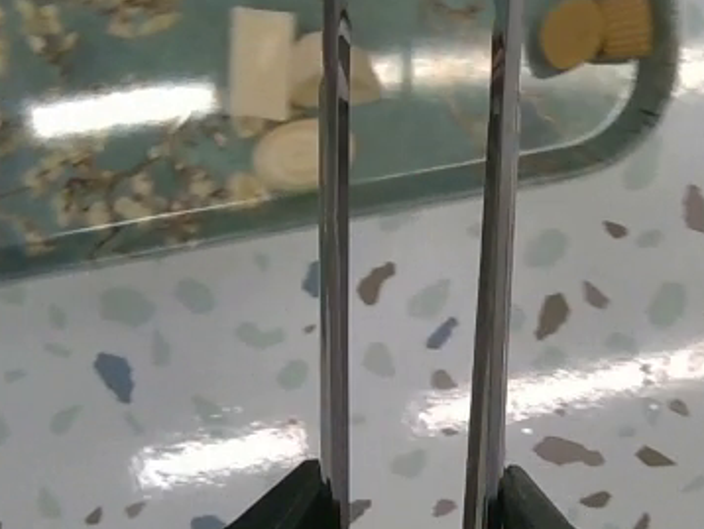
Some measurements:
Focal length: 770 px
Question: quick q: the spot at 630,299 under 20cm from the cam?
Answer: no

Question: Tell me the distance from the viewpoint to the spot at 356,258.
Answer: approx. 30.7cm

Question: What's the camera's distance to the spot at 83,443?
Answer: approx. 31.5cm

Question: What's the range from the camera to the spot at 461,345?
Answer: approx. 31.0cm

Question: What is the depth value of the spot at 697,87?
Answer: approx. 29.9cm

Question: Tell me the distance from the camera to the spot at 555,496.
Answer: approx. 31.5cm

